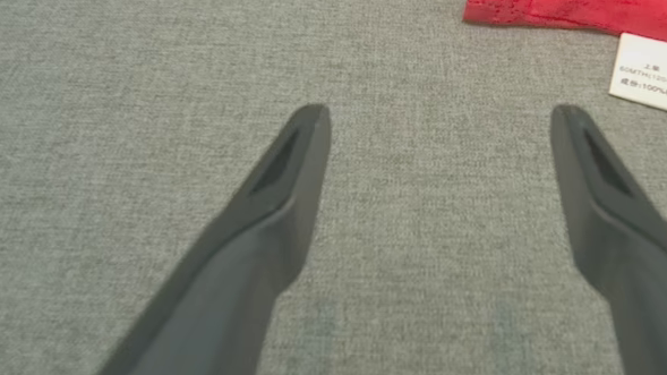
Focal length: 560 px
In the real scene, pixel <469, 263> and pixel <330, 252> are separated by 3.9 cm, point to point.
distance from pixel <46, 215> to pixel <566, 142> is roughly 14.5 cm
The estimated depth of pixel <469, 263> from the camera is 15.5 cm.
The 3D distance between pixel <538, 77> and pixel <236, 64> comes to 10.7 cm.
